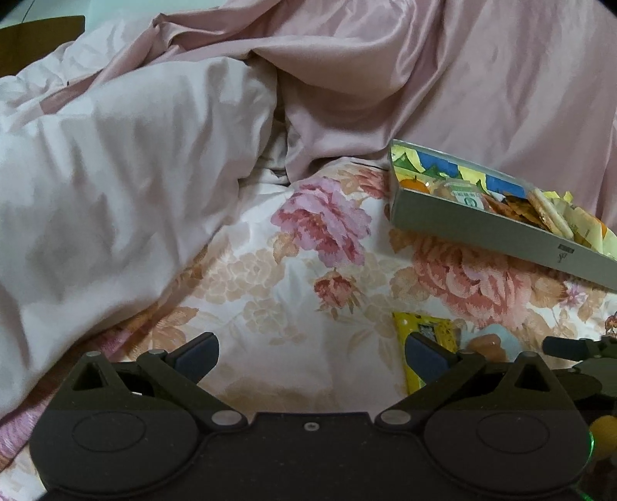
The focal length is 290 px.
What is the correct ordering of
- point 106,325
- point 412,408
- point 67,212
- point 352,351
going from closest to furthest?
point 412,408
point 67,212
point 106,325
point 352,351

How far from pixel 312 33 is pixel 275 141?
0.21 meters

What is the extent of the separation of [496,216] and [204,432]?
24.4cm

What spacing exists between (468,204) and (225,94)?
253mm

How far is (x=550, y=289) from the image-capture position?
0.784 ft

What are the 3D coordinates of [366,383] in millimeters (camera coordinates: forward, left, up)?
(189, -38, -83)

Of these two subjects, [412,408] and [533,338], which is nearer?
[412,408]

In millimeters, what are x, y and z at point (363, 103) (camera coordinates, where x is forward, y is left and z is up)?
(380, -78, 243)

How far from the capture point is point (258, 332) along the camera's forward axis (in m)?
0.22

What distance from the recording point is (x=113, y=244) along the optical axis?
15.2 cm

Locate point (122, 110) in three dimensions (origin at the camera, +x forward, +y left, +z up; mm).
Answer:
(143, 128, 105)

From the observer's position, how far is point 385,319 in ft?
0.80

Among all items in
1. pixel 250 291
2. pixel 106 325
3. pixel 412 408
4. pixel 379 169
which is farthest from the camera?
pixel 379 169

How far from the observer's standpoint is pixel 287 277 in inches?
10.33

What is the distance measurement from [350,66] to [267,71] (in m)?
0.10

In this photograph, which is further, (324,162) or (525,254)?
(324,162)

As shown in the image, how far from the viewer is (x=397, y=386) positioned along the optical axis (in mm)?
189

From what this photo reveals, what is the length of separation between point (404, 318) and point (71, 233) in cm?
25.4

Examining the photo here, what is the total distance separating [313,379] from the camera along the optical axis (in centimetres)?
18.4

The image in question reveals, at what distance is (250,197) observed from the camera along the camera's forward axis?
1.144ft

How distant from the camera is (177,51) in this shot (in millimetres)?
300

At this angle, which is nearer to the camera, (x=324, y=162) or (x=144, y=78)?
(x=144, y=78)

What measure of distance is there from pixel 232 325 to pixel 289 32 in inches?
18.11
